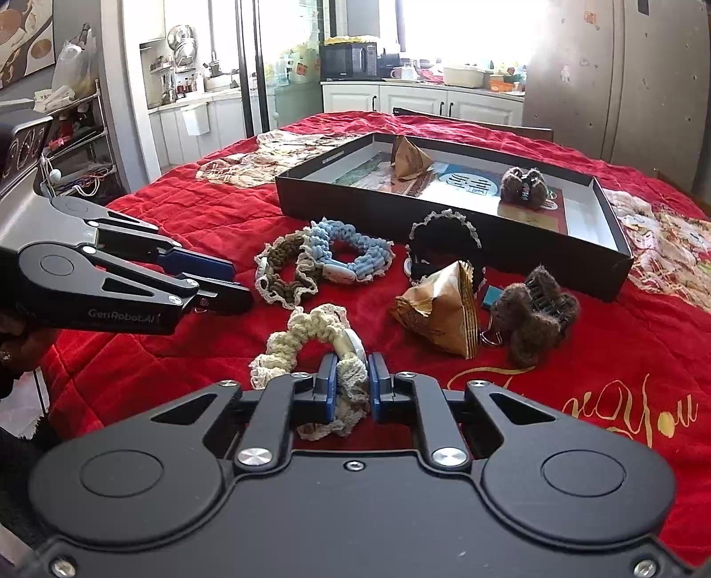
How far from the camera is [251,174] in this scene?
0.43 m

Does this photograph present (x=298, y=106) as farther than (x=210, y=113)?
No

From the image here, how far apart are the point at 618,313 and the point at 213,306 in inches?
11.10

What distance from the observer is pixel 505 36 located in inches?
61.96

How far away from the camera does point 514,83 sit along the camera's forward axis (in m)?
1.51

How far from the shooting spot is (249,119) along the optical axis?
1800 mm

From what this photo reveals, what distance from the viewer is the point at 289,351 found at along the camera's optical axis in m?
0.15

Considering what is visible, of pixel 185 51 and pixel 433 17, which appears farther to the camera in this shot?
pixel 185 51

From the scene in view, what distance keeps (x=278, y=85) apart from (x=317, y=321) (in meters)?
2.27

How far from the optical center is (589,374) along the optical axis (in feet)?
0.49

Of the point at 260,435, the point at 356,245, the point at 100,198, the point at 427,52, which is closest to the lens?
the point at 260,435

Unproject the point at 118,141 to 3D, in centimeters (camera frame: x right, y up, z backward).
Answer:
(-104.8, 61.8, -110.4)

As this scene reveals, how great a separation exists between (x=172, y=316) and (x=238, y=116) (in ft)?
8.78

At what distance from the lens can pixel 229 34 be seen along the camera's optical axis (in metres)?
2.65

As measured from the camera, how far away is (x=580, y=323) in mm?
185

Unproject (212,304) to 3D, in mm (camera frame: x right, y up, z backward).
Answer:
(-84, -14, -184)

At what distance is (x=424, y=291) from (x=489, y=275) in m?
0.09

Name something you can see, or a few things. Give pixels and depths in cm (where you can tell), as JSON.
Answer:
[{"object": "teal clip", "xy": [491, 297]}, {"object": "cream crocheted scrunchie", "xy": [306, 338], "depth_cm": 15.4}]
